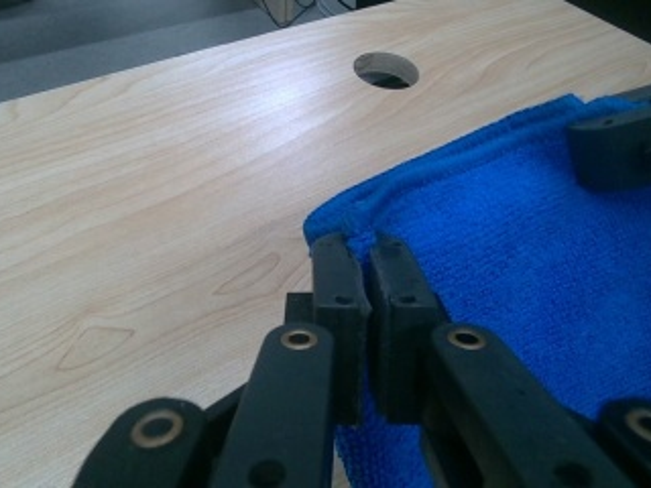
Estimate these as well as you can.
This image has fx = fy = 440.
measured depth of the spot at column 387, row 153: 10.7in
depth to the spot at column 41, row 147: 9.6in
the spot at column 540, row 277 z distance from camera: 5.0in
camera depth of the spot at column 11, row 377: 6.6in
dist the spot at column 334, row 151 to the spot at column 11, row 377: 7.7in
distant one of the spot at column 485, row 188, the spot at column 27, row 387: The spot at column 27, row 387
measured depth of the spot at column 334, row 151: 10.5in
